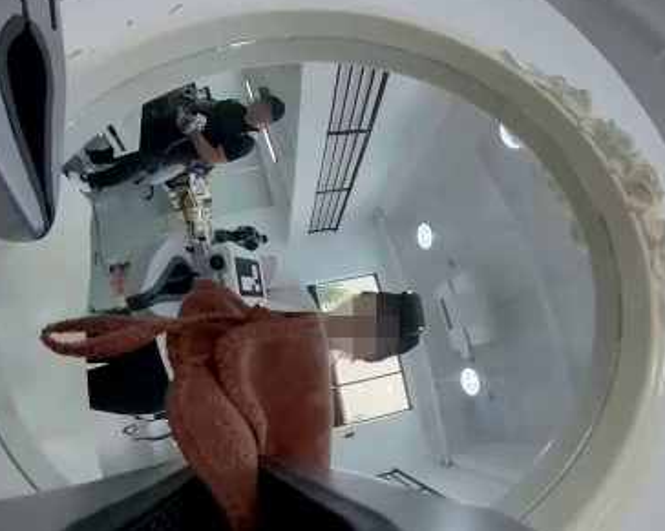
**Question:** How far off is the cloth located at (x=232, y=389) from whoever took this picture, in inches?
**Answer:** Around 3.5 in.

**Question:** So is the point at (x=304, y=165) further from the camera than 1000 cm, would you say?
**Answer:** no

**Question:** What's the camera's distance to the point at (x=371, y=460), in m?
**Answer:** Estimated at 5.369 m.

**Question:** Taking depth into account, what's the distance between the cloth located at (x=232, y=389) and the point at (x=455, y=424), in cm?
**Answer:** Roughly 693.2 cm.

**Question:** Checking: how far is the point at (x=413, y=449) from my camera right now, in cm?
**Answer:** The camera is 554.2 cm from the point at (x=413, y=449).

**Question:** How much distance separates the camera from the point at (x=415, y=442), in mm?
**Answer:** It's roughly 5625 mm from the lens.

